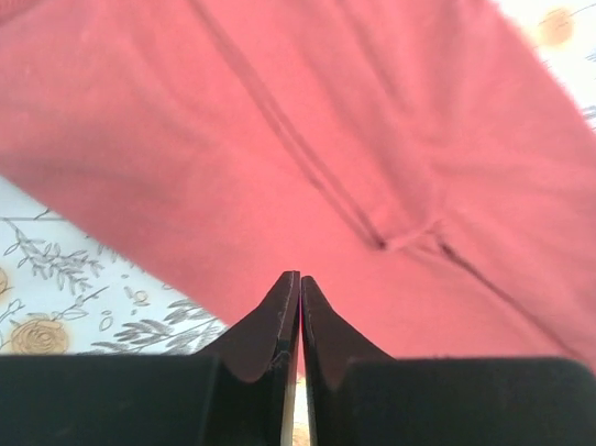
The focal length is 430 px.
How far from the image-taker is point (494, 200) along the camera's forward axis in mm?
279

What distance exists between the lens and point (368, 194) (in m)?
0.257

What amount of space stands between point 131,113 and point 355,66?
0.404 ft

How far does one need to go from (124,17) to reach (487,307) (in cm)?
27.9

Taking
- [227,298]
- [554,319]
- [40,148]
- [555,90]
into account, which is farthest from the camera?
[554,319]

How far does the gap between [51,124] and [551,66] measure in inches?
11.59

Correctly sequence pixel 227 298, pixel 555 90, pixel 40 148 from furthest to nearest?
1. pixel 555 90
2. pixel 227 298
3. pixel 40 148

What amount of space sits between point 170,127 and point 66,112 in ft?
0.162

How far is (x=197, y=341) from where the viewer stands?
24.6 centimetres

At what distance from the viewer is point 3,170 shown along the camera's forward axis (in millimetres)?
208

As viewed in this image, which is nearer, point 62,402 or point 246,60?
point 62,402

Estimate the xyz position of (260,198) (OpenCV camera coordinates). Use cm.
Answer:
(-2.1, -1.4, 24.1)

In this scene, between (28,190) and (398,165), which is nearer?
(28,190)

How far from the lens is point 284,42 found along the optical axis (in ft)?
0.756

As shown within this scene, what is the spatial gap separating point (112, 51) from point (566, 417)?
233 millimetres

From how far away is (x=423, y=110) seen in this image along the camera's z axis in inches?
10.12

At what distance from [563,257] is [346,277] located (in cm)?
16.5

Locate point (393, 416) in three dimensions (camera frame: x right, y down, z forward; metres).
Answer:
(0.007, 0.014, 0.030)

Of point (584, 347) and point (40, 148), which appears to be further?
point (584, 347)

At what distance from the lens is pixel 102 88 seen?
213mm

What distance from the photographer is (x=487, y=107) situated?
0.267 meters

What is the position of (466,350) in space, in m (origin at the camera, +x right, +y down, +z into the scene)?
(0.117, 0.089, 0.294)

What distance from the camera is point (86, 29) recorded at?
0.677 ft
